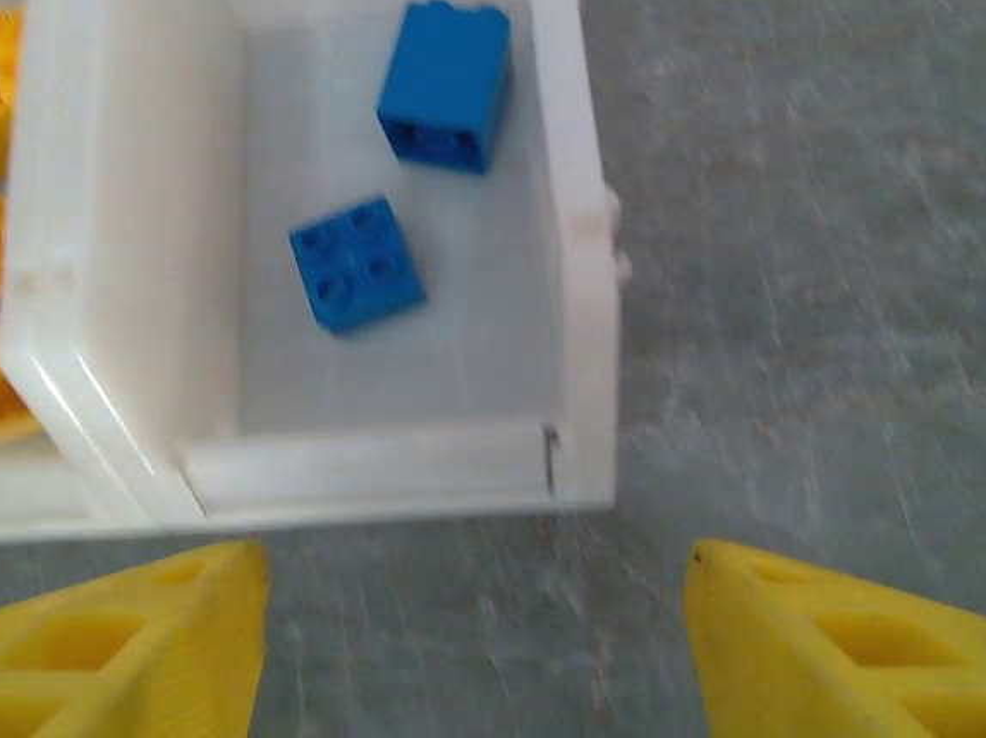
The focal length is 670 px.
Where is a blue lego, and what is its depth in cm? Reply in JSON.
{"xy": [442, 103], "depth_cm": 19.1}
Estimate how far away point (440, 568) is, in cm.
19.7
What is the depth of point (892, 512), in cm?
18.6
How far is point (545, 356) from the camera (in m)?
0.20
